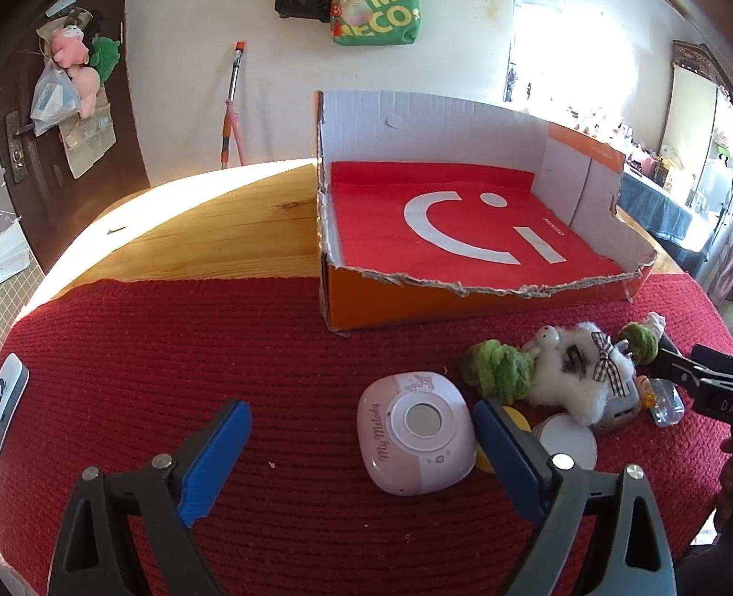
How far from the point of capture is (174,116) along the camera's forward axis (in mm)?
941

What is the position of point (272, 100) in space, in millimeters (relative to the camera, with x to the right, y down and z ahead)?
(-388, -851, 998)

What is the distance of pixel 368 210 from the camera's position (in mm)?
260

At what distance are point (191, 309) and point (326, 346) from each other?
0.097 meters

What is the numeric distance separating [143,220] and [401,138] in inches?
12.86

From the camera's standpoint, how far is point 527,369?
118mm

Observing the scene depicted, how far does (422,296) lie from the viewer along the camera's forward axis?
132 mm

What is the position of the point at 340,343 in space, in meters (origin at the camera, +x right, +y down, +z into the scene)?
(-0.014, 0.024, 0.154)

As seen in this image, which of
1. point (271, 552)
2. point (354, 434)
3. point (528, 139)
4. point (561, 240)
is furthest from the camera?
point (528, 139)

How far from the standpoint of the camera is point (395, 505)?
0.311ft

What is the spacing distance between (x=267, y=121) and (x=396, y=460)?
4.437 ft

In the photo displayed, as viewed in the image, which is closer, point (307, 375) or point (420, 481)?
point (420, 481)

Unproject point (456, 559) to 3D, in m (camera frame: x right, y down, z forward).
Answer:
(0.036, 0.100, 0.076)

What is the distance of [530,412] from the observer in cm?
12.3

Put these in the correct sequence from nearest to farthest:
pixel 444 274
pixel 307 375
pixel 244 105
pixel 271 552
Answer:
pixel 271 552 → pixel 307 375 → pixel 444 274 → pixel 244 105

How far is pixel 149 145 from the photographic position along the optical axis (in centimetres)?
100.1

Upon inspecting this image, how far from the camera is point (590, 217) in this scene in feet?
0.785

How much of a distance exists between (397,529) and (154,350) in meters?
0.163

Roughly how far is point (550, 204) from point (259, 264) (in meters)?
0.332

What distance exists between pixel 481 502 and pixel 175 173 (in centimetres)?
161.1

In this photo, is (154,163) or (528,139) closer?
(528,139)

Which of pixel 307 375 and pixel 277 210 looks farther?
pixel 277 210

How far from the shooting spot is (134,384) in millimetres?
125
